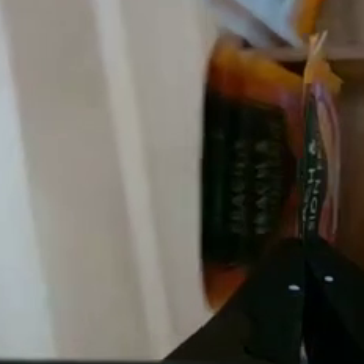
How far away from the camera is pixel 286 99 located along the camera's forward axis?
0.123 m

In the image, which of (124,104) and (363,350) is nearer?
(363,350)

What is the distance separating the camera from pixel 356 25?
0.178 m

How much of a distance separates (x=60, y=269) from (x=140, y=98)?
0.275ft

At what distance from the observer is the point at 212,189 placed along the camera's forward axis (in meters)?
0.118

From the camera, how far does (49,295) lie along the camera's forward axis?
9.38 inches

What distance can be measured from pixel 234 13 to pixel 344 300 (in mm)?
84

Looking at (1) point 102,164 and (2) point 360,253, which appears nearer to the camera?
(2) point 360,253

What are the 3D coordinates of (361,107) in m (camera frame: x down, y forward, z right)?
(-0.027, 0.179, 0.066)

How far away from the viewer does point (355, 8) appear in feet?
0.585

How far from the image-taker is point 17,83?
243mm

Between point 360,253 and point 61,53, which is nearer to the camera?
point 360,253

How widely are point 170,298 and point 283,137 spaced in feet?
0.376

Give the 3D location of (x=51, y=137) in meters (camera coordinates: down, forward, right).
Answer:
(-0.020, 0.237, -0.057)

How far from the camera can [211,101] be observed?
0.119m

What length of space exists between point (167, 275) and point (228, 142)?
111 mm

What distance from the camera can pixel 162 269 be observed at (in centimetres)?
21.7
